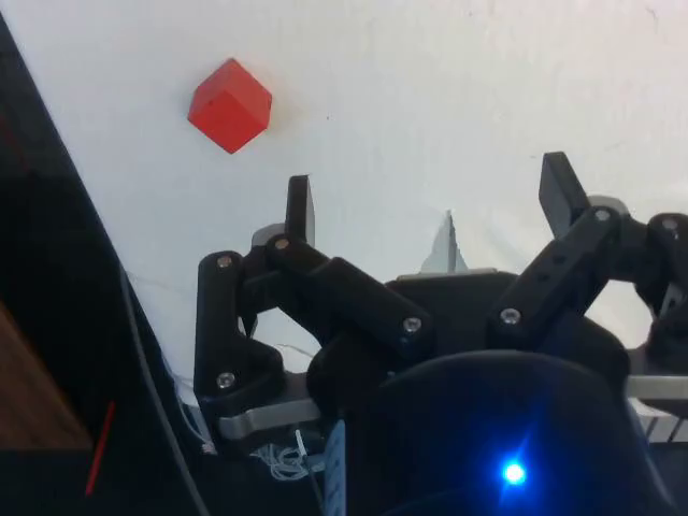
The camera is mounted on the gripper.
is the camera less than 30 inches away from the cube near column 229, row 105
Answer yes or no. yes
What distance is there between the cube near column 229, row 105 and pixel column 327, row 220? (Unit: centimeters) 19.7 centimeters
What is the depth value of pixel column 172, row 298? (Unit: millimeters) 800 millimeters
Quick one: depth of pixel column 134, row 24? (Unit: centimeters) 54.8 centimeters
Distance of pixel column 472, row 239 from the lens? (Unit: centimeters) 72.0 centimeters
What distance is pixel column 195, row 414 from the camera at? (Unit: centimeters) 99.7 centimeters
